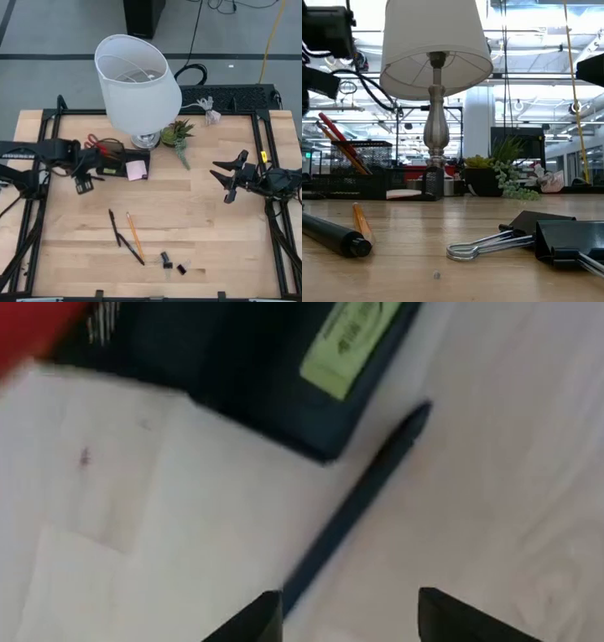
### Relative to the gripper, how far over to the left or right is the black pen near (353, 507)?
Right 9 millimetres

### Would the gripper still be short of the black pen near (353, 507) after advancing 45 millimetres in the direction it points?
Yes

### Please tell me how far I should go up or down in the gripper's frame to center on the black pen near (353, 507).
Up 5 millimetres

